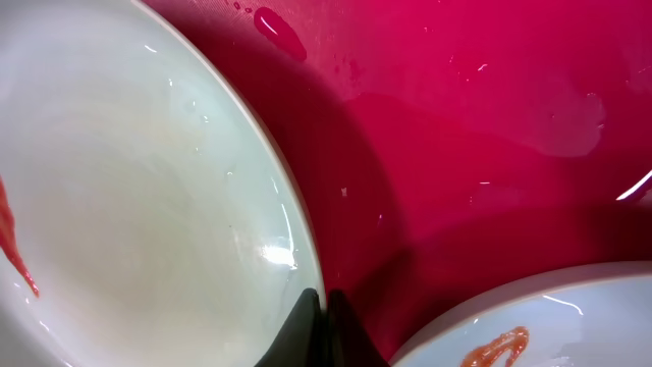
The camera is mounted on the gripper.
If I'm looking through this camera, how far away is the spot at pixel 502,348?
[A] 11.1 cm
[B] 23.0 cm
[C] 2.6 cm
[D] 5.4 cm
A
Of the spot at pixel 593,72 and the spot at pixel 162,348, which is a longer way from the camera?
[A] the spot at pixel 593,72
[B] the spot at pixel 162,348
B
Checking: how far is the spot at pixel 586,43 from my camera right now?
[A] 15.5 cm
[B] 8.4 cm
B
